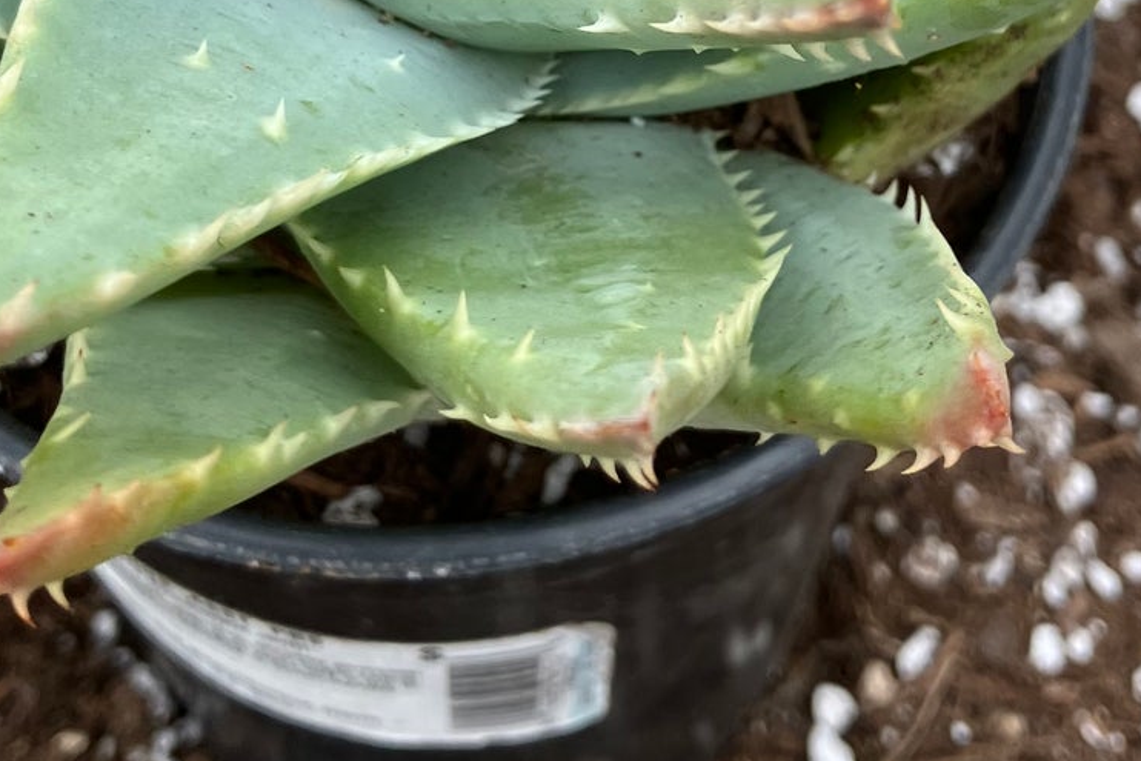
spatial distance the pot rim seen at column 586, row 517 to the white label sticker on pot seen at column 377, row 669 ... 4 cm
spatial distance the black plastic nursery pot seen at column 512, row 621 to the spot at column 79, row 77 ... 9 cm
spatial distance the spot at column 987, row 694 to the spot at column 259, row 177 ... 16 cm
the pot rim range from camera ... 28 cm
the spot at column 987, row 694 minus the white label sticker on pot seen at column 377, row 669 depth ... 6 cm
